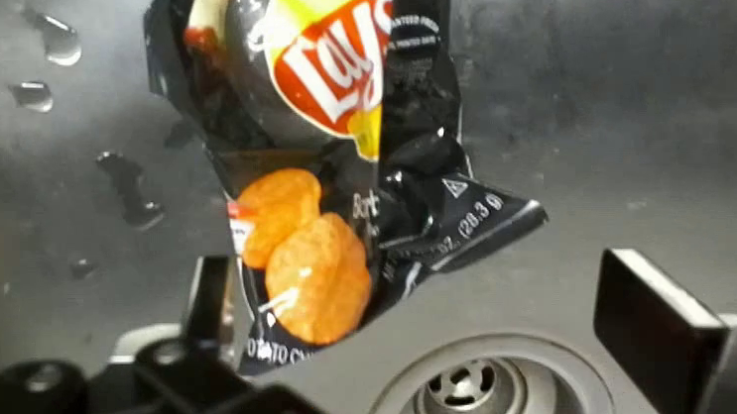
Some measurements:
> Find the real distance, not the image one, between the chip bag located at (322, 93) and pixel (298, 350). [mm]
84
